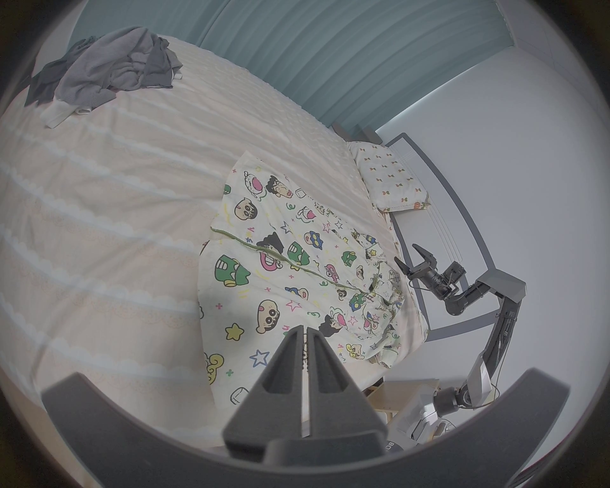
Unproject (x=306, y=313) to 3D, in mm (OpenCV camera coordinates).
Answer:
(5, 116, 261)

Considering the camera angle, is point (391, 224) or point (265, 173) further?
point (391, 224)

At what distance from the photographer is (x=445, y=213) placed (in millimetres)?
781

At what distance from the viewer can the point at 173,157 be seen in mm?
215

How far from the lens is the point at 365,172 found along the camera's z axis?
0.943m

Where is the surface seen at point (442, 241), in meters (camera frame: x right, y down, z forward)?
(0.794, -0.011, 0.767)

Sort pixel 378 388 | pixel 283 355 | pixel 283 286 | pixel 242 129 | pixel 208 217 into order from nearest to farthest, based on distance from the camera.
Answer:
pixel 283 355 < pixel 208 217 < pixel 283 286 < pixel 242 129 < pixel 378 388

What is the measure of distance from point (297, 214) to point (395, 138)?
1.401m

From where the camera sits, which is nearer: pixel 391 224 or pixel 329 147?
pixel 329 147

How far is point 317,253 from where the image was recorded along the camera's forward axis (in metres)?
0.358

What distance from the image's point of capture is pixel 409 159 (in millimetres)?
1027

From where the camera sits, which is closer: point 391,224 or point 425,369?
point 425,369

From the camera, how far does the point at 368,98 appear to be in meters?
1.121

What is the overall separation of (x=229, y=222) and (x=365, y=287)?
14.94 inches

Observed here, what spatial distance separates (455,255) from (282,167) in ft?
3.170

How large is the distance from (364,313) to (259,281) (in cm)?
29.4

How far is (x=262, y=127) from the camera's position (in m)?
0.436

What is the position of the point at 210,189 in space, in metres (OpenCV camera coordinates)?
(-0.155, -0.090, 0.245)

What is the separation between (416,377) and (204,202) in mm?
1187

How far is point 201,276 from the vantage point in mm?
184

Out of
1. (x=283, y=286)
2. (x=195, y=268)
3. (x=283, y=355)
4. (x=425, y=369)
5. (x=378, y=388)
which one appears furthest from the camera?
(x=378, y=388)

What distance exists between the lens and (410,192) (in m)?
0.851

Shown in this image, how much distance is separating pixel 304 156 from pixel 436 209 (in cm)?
86.4
